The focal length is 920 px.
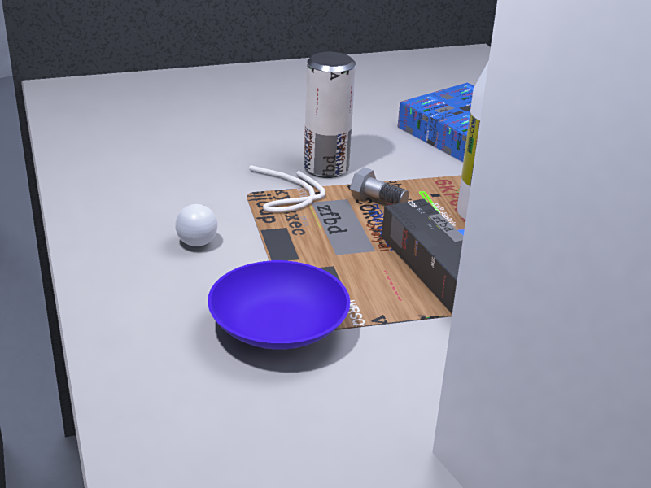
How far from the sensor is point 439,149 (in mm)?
1122

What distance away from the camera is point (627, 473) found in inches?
19.60

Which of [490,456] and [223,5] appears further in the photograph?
[223,5]

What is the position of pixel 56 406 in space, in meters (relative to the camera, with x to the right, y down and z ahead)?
(-0.486, 0.293, 1.660)

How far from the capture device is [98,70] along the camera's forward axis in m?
1.278

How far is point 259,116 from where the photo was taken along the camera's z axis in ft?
3.885

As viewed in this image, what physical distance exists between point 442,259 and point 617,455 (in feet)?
1.168

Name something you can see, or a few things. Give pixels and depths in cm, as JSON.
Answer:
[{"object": "bowl", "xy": [278, 303], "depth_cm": 82.8}, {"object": "can", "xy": [329, 114], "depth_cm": 100.2}]

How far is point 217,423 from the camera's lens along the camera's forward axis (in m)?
0.702

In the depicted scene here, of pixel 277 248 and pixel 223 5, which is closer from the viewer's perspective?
pixel 277 248

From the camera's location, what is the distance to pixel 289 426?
0.702m

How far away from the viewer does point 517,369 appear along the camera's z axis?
0.566 metres

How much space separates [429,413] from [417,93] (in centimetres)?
65.2

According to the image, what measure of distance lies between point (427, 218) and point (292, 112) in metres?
0.361

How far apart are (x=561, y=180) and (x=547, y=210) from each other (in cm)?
2.2

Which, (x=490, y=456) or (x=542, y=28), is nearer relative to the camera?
(x=542, y=28)

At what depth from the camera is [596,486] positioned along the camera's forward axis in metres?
0.524

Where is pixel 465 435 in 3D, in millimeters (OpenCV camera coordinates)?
(97, 133, 637)
